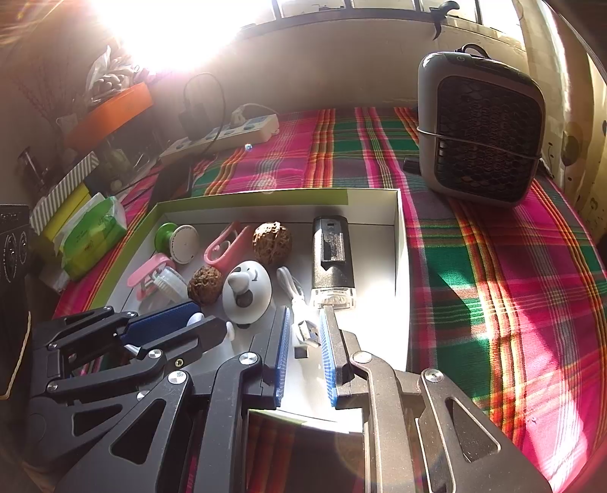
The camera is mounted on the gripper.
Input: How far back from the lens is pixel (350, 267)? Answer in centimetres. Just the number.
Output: 13.9
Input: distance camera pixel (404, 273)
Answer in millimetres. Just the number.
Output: 111
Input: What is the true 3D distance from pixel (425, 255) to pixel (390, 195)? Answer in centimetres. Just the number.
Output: 5.0
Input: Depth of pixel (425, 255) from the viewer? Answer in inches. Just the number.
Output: 6.0
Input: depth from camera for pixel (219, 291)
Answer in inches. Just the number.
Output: 6.1
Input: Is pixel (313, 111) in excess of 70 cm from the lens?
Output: no
